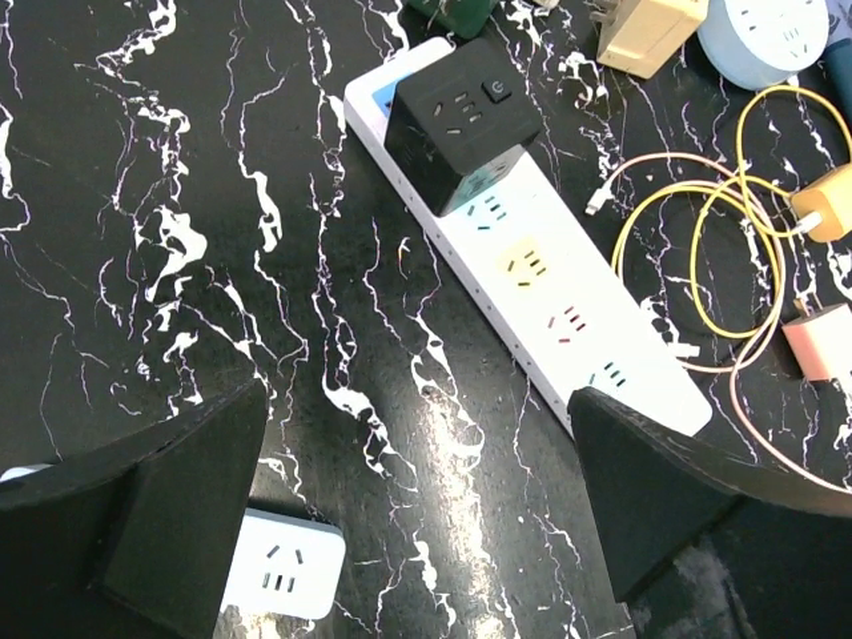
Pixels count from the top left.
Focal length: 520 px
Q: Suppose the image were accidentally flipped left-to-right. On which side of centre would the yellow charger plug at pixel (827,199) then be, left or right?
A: Left
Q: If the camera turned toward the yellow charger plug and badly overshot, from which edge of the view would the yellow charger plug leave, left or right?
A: Left
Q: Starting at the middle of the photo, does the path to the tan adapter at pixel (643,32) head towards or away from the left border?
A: Away from
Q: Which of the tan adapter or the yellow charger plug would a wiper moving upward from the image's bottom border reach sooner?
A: The yellow charger plug
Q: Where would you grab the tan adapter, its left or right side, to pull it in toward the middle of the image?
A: Left
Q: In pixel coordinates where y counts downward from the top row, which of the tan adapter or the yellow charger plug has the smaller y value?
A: The tan adapter
